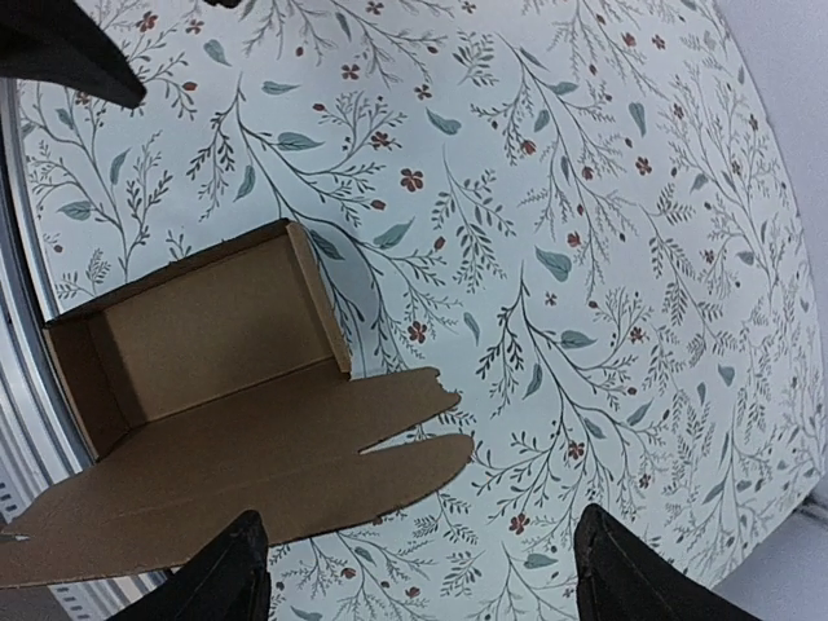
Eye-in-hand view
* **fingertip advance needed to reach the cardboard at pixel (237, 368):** 6.9 inches
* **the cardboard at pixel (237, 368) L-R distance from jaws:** left 4.8 inches
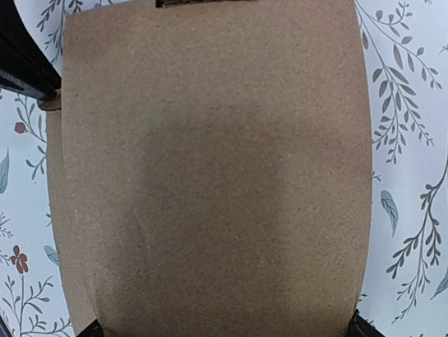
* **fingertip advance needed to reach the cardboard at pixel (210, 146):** 0.2 inches
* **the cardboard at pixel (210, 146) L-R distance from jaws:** left 0.2 inches
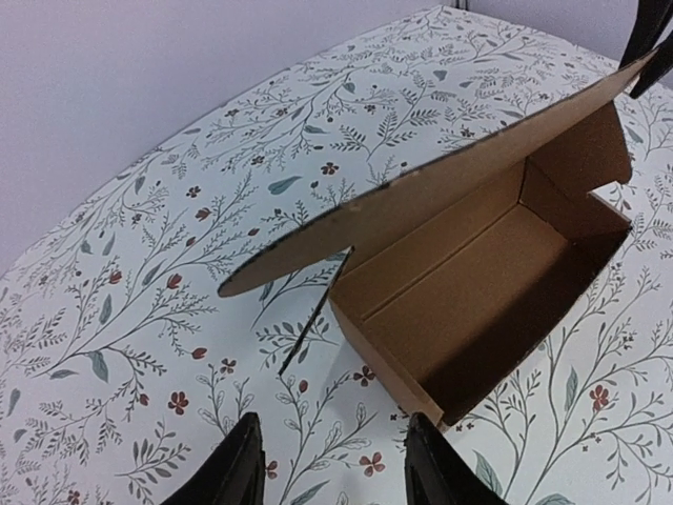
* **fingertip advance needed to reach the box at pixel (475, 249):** 6.2 inches
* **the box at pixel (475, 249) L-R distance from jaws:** right 4.0 inches
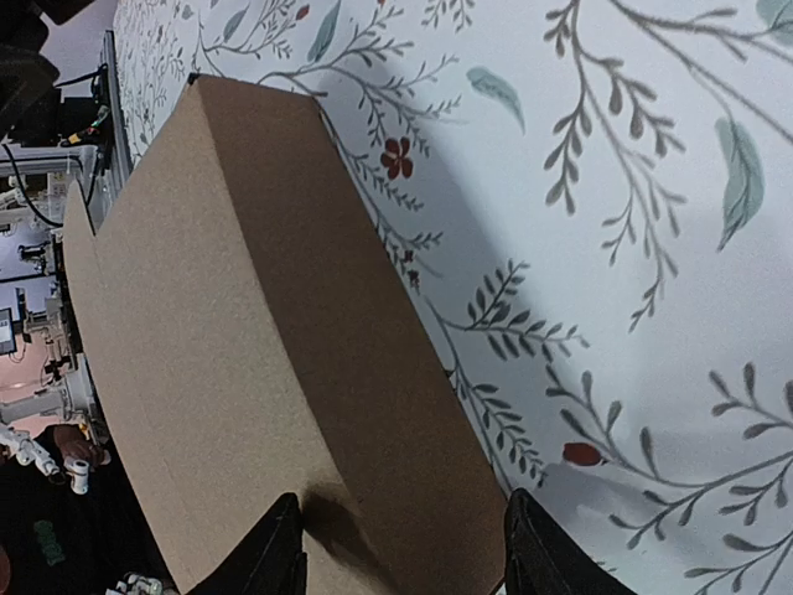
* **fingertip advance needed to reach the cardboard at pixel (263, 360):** 0.8 inches
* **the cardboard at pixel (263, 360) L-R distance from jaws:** left 1.3 inches
